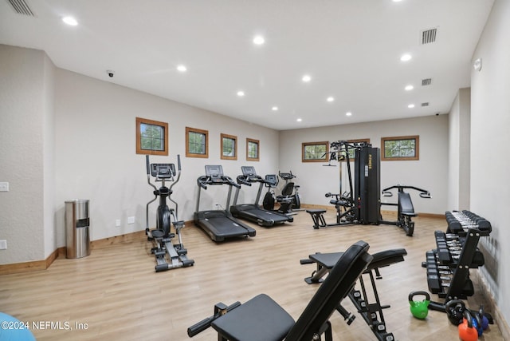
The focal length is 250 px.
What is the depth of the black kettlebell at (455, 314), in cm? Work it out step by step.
Edge pixels: (455, 299), (455, 325)
True size ≈ 22.4 cm
Size in the image = 325 - 299 = 26 px
Distance from the camera = focal length × true size / size in the image = 250 × 22.4 / 26 = 215.4 cm
